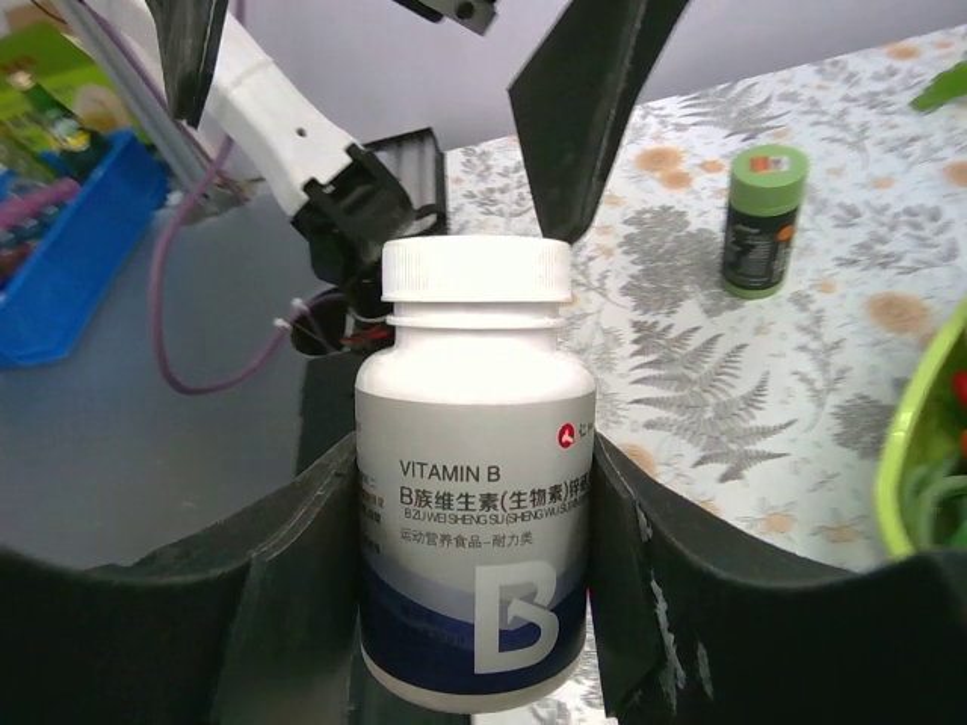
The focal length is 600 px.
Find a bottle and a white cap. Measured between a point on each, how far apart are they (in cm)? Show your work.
Bottle: at (475, 414), depth: about 10.4 cm
White cap: at (478, 268), depth: about 10.7 cm
Difference in the image plane: about 2.6 cm
Depth difference = 10.7 - 10.4 = 0.3 cm
Distance = sqrt(difference in the image plane^2 + depth difference^2) = sqrt(2.6^2 + 0.3^2) = 2.6 cm
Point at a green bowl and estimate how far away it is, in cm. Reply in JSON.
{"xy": [925, 437], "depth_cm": 31.1}
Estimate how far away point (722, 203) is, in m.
0.549
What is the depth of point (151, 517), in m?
0.469
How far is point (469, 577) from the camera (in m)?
0.107
